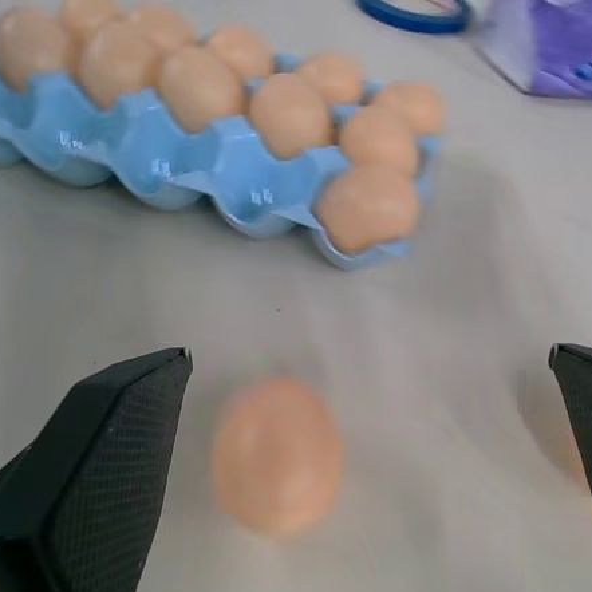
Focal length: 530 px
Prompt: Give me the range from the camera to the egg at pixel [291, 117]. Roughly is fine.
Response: Approximately 0.25 m.

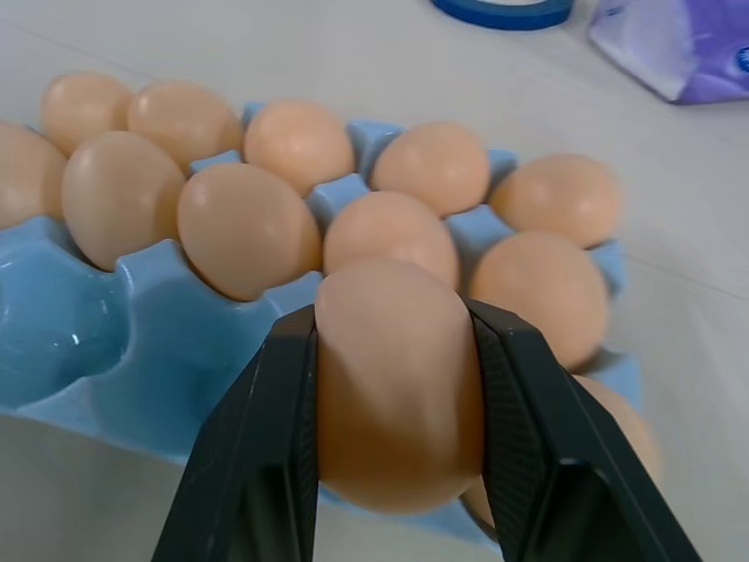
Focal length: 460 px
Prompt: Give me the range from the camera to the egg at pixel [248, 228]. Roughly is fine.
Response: Approximately 0.13 m.

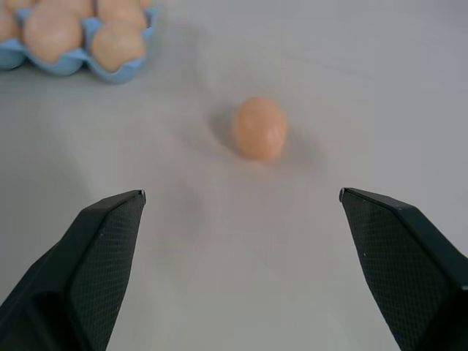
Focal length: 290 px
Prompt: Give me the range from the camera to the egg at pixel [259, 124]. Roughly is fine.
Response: Approximately 0.21 m.

